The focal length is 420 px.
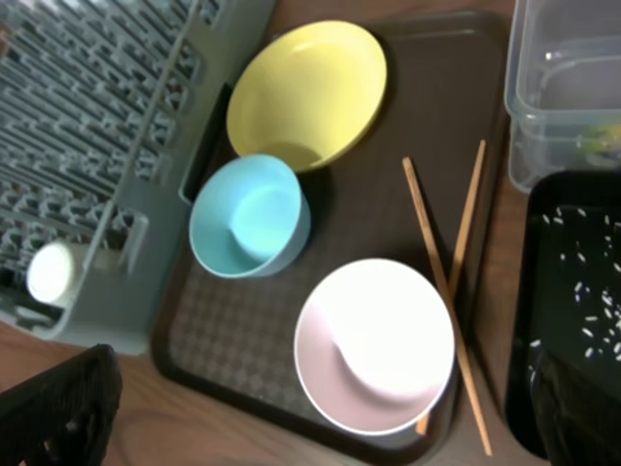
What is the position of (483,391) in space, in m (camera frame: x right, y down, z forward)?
(0.124, 0.113, 0.296)

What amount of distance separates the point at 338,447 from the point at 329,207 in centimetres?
20.5

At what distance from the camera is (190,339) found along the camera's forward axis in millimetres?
422

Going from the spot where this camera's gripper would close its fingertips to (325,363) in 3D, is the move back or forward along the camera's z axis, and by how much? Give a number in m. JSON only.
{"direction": "forward", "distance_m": 0.237}

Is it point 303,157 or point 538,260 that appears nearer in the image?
point 538,260

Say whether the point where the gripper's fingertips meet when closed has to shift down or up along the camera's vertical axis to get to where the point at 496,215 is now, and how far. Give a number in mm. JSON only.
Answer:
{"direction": "up", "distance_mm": 48}

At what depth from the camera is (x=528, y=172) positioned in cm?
32.8

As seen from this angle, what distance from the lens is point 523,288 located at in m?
0.295

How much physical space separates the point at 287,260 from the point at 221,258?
68mm

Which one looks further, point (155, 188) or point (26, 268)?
point (26, 268)

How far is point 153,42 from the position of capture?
1.963ft

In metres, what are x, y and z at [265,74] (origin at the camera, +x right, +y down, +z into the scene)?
(-0.052, -0.184, 0.487)

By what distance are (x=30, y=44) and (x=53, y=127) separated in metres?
0.168

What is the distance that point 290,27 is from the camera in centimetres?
51.2

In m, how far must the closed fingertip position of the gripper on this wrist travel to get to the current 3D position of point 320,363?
0.244

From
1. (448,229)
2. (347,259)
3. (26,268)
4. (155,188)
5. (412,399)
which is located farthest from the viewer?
(26,268)

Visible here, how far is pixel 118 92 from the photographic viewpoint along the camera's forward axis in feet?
1.936

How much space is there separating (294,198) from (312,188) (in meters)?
0.021

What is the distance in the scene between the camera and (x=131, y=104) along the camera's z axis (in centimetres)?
56.8

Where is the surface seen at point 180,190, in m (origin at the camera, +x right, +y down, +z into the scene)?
(-0.139, -0.045, 0.452)

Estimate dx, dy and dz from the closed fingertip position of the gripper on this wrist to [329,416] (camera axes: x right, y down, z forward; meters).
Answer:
(0.011, 0.093, 0.196)

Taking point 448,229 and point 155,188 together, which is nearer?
point 448,229

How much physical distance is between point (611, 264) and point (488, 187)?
0.102 meters

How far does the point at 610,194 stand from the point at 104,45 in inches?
25.67

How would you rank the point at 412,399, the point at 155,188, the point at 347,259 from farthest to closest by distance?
the point at 155,188, the point at 347,259, the point at 412,399

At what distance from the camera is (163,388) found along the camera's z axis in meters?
0.421

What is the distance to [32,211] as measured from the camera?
1.928 ft
